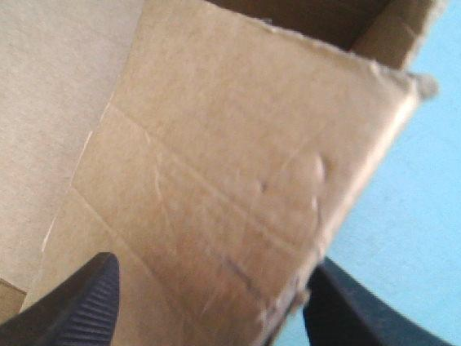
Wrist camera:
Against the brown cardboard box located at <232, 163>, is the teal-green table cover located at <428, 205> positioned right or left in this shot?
right
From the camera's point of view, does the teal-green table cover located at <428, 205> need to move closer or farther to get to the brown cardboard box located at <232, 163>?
closer
